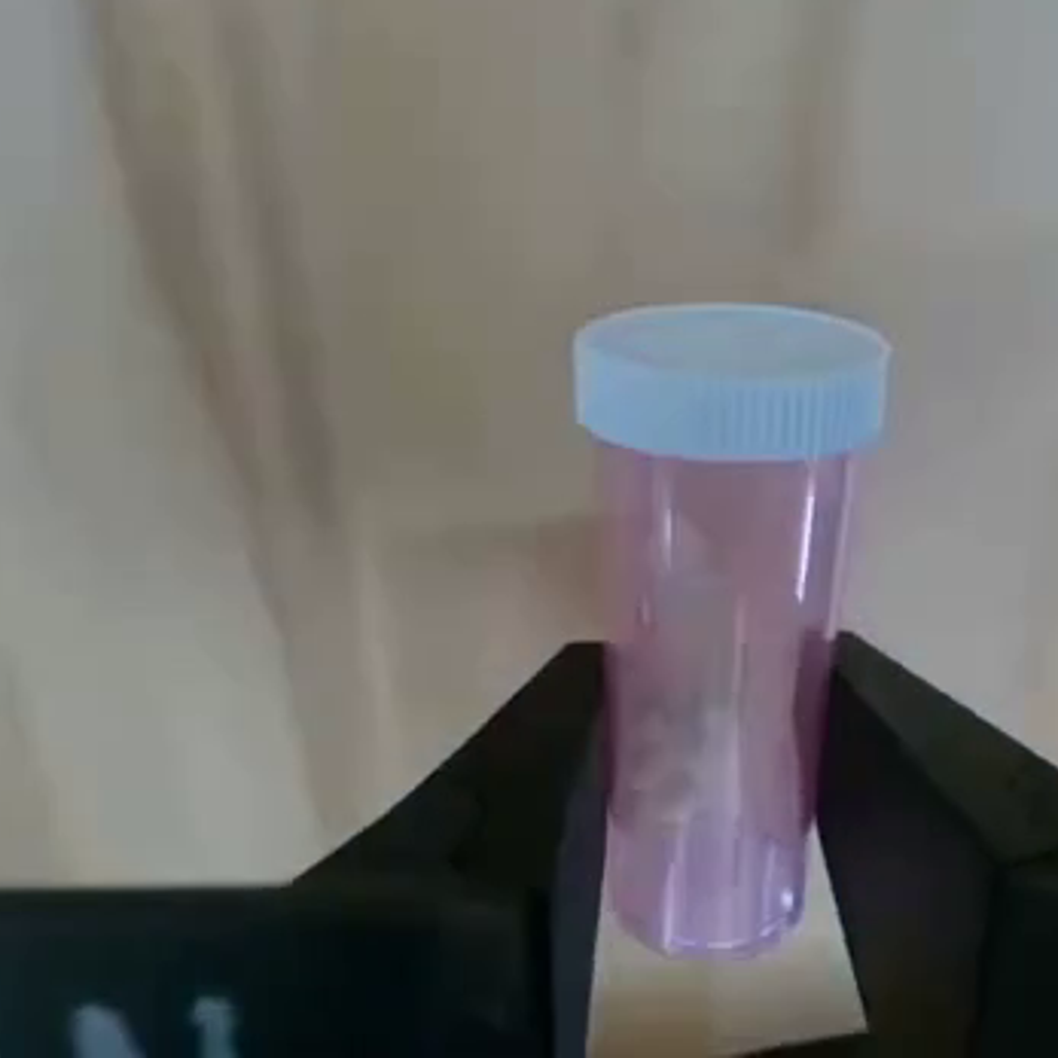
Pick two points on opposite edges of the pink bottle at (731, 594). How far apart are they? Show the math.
True size: about 6.6 cm
Edge pixels: (731, 306), (731, 955)
Size in pixels = 955 - 306 = 649 px
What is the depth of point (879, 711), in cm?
8.4
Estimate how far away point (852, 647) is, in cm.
10.2
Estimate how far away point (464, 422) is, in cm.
11.1
